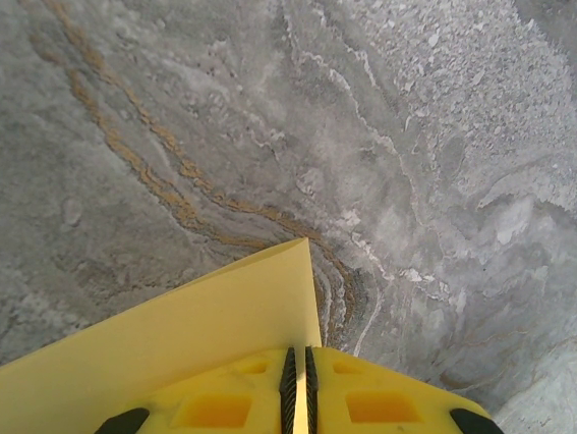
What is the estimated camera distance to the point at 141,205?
0.066m

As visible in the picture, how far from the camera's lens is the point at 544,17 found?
0.124m

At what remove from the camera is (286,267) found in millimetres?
87

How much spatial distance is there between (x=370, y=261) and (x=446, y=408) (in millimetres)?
45

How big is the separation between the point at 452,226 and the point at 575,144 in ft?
0.272

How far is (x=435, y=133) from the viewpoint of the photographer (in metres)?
0.106

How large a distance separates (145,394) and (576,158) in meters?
0.180

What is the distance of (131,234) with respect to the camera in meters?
0.066

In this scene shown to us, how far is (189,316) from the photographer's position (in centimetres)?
7.7

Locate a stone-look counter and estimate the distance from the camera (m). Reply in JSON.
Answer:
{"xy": [420, 126], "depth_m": 0.102}

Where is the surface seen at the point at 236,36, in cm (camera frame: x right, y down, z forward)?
(-0.9, -3.1, 6.9)

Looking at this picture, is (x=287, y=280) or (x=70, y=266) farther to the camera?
(x=287, y=280)

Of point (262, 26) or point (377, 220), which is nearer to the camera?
point (262, 26)

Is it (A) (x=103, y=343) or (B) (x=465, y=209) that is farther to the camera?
(B) (x=465, y=209)

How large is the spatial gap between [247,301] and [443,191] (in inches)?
2.59

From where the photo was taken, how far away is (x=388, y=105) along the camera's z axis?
0.306 ft

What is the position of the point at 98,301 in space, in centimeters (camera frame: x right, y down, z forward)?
(-3.1, 1.4, 6.6)

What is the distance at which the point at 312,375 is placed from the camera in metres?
0.074
